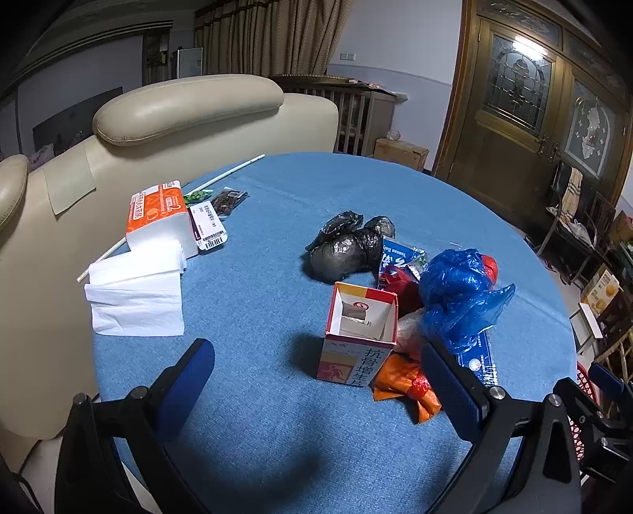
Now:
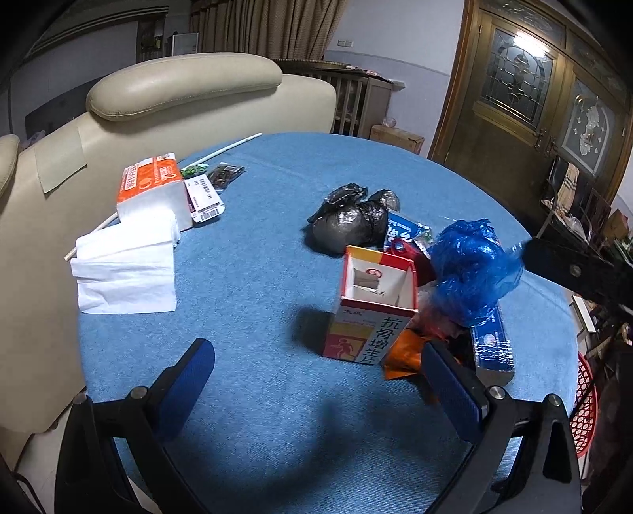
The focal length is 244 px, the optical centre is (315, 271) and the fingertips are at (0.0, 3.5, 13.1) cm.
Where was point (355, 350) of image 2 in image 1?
[344, 375]
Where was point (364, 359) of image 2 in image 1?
[354, 382]
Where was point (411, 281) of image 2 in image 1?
[394, 314]
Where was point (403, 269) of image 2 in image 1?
[388, 302]
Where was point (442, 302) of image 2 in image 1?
[427, 331]
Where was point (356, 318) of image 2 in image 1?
[341, 349]
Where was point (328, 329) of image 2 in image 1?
[320, 355]
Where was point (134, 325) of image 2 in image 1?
[146, 348]
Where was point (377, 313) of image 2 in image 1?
[360, 346]
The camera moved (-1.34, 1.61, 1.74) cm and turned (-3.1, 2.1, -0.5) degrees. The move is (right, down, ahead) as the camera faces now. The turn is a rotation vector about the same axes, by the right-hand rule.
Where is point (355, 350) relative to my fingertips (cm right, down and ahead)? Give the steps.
Same point in image 1: (344, 375)
Lens distortion: small
Without the rotation = (344, 375) rotated by (3.1, -2.1, 0.5) degrees = (334, 360)
Parallax in x = 334 - 355 = -21 px
Pixels from centre = 334 - 315 = 19 px
Depth = (focal length * move right - pixels from centre * move ahead) / parallax = (244 * (-1.34) - 19 * 1.74) / (-21) = (-326.96 - 33.06) / (-21) = -360.02 / (-21) = 17.1 cm
Right of the camera ~ 2.9 cm
Down from the camera ~ 5.9 cm
Offset = (right, down, depth) - fingertips = (2.9, 5.9, 17.1) - (0.0, 3.5, 13.1) = (2.9, 2.4, 4.0) cm
Would closing now pinch that exact spot? no
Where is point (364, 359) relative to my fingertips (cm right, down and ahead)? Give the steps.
Same point in image 1: (354, 382)
Lens distortion: small
Without the rotation = (354, 382) rotated by (3.1, -2.1, 0.5) degrees = (343, 366)
Parallax in x = 343 - 364 = -21 px
Pixels from centre = 343 - 315 = 28 px
Depth = (focal length * move right - pixels from centre * move ahead) / parallax = (244 * (-1.34) - 28 * 1.74) / (-21) = (-326.96 - 48.72) / (-21) = -375.68 / (-21) = 17.9 cm
Right of the camera ~ 3.9 cm
Down from the camera ~ 6.9 cm
Offset = (right, down, depth) - fingertips = (3.9, 6.9, 17.9) - (0.0, 3.5, 13.1) = (3.9, 3.4, 4.8) cm
Would closing now pinch that exact spot? no
